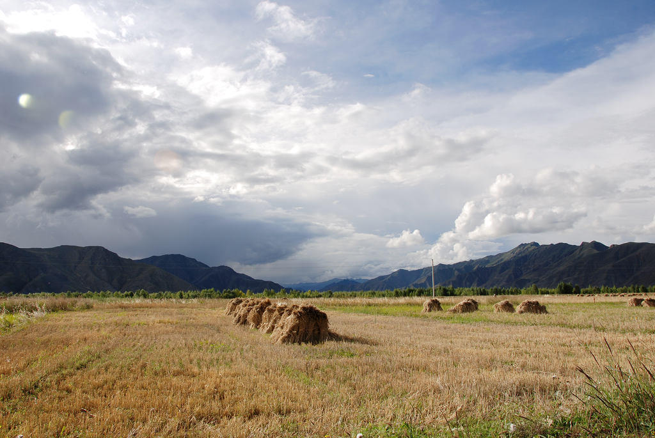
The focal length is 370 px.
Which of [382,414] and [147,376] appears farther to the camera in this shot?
[147,376]

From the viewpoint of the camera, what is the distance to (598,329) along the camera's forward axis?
2208 cm

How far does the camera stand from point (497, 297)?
6056 centimetres

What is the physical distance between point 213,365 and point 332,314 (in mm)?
25799

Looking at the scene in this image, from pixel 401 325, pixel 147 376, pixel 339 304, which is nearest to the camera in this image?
pixel 147 376

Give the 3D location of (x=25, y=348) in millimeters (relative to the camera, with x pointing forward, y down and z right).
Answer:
(14484, 5076, -11815)

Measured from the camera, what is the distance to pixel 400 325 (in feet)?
83.4

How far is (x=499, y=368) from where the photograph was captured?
11445mm

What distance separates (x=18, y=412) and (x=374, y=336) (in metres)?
14.5

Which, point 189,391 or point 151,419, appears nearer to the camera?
point 151,419

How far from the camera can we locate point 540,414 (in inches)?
286

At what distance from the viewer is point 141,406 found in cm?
819

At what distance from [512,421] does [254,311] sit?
19.6 meters

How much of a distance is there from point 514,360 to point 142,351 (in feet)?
44.9

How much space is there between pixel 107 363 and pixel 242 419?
714 centimetres

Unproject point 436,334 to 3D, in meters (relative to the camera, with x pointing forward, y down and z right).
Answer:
(20.11, 6.28, 5.92)

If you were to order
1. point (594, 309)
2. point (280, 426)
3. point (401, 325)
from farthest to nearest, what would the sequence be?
point (594, 309) → point (401, 325) → point (280, 426)

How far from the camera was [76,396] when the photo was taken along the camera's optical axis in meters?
8.84

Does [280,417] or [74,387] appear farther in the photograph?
[74,387]

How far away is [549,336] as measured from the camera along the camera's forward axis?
1903 centimetres

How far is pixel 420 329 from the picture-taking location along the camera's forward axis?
2239 centimetres

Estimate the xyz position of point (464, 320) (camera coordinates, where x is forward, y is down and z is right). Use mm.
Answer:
(29797, 8128, 10982)

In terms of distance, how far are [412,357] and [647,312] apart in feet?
99.4
